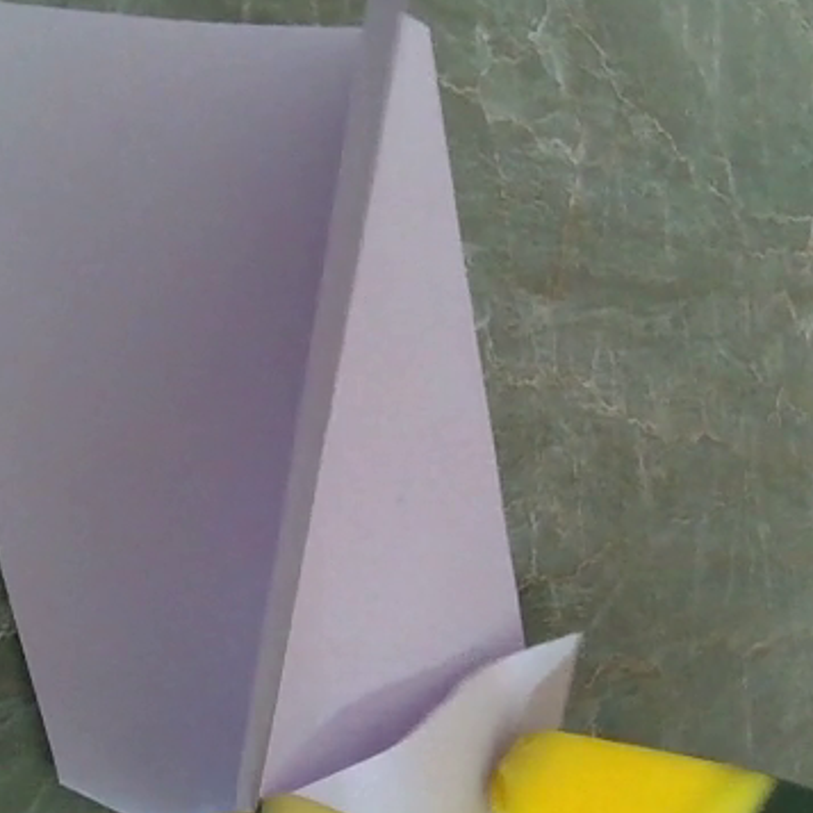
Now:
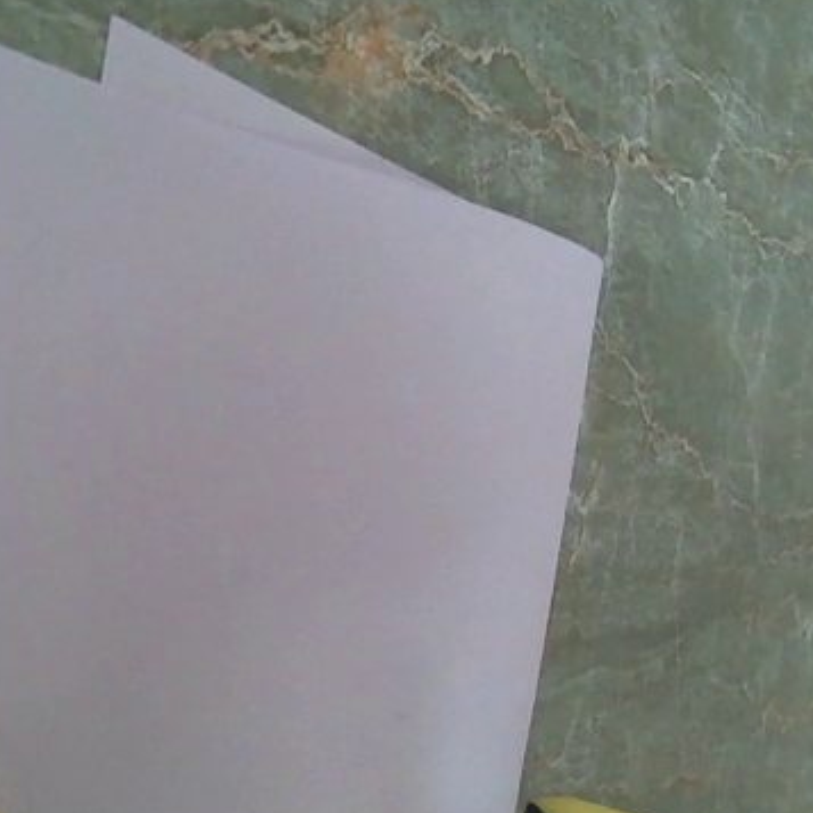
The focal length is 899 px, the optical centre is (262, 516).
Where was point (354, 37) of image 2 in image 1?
out of view
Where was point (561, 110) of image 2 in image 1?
out of view
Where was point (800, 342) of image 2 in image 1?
[750, 56]
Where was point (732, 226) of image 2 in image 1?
out of view
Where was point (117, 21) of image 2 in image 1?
out of view
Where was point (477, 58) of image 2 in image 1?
out of view
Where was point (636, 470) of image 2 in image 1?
[615, 136]
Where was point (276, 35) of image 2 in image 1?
out of view
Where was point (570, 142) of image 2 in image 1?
out of view
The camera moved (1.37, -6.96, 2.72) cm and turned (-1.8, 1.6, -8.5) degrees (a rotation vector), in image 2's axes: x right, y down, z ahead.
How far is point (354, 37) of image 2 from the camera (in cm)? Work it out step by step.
In image 1: out of view, so can't triangulate
Depth by eye ≈ 11.3 cm
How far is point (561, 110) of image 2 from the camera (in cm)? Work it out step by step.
In image 1: out of view, so can't triangulate
Depth by eye ≈ 14.1 cm
